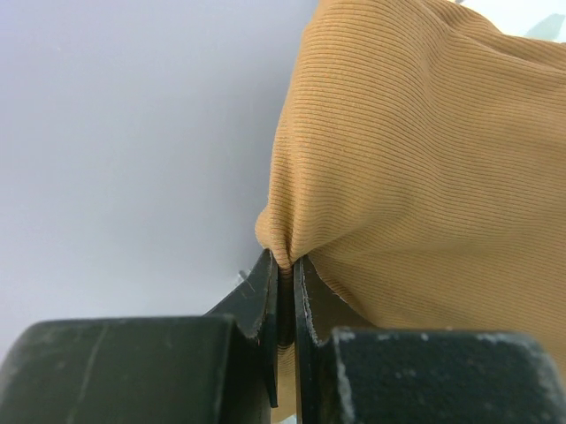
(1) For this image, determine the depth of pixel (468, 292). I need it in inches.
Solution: approx. 7.1 inches
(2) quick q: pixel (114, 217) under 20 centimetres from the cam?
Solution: no
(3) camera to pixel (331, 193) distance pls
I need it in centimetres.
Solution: approx. 13.4 centimetres
